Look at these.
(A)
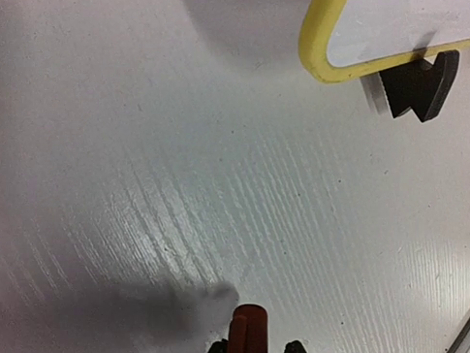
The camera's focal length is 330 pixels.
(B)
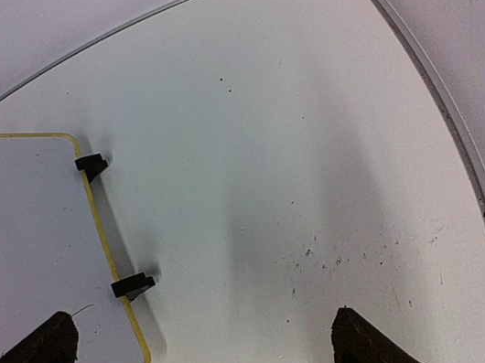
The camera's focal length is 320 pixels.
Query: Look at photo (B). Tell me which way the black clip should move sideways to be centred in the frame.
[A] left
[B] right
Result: [B] right
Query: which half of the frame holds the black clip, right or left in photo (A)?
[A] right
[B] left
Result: [A] right
